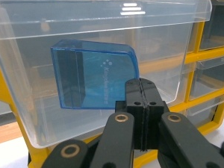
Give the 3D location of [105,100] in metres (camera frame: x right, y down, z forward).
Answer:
(-0.006, 0.015, 0.151)

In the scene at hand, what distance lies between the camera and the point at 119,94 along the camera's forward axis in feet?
0.49

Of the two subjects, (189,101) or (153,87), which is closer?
(153,87)

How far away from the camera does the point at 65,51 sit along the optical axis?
111 millimetres

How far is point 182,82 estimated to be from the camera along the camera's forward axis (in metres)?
0.27

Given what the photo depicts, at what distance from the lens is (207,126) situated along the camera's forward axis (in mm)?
369

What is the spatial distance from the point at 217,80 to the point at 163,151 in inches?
11.96

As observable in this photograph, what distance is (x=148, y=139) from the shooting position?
0.09m

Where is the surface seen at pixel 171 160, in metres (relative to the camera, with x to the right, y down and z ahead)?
(0.026, 0.034, 0.069)

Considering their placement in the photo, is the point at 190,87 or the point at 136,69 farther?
the point at 190,87

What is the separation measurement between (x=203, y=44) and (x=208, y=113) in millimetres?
186

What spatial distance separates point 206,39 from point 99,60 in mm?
215

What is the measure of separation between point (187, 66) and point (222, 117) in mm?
209

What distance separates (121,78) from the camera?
0.14 meters

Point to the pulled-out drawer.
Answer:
(86, 30)

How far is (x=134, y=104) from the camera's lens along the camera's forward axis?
0.08m

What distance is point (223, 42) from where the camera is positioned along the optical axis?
27.6 centimetres

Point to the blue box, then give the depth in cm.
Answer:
(94, 78), 13.5 cm

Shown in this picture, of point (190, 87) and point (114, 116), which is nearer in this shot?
point (114, 116)
